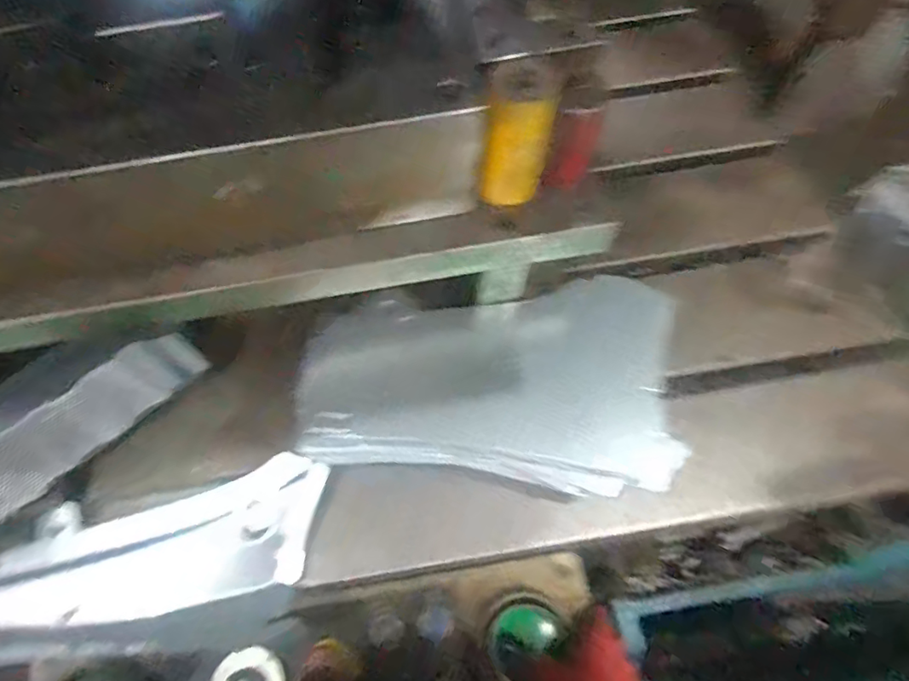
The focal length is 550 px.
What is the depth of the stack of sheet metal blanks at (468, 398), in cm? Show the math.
Opposite edges: (296, 416), (663, 380)
True size ≈ 36.5 cm
Size in the image = √((663 − 296)² + (416 − 380)²) = 369 px
Depth = focal length × true size / size in the image = 550 × 36.5 / 369 = 54.4 cm
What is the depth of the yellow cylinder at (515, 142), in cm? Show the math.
Opposite edges: (529, 57), (509, 208)
True size ≈ 12.1 cm
Size in the image = √((529 − 509)² + (208 − 57)²) = 152 px
Depth = focal length × true size / size in the image = 550 × 12.1 / 152 = 43.8 cm
